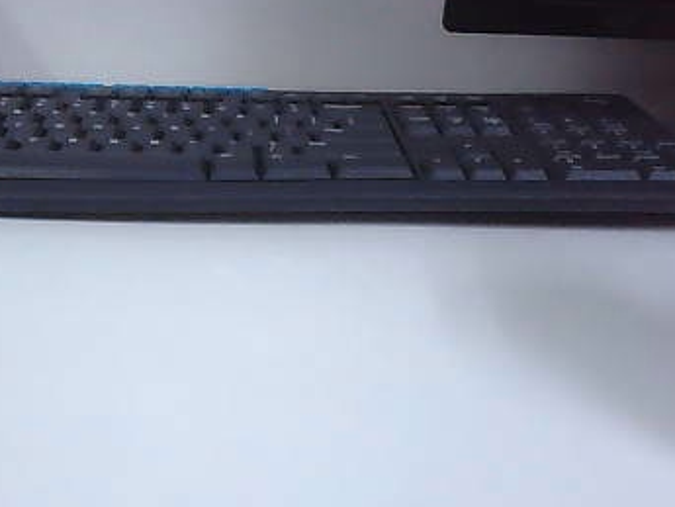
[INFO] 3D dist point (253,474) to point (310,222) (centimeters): 17.4
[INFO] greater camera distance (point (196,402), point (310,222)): point (310,222)
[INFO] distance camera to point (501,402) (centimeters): 31.0
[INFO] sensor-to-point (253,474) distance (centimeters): 26.4
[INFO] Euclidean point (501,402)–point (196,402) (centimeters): 10.4
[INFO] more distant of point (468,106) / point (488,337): point (468,106)
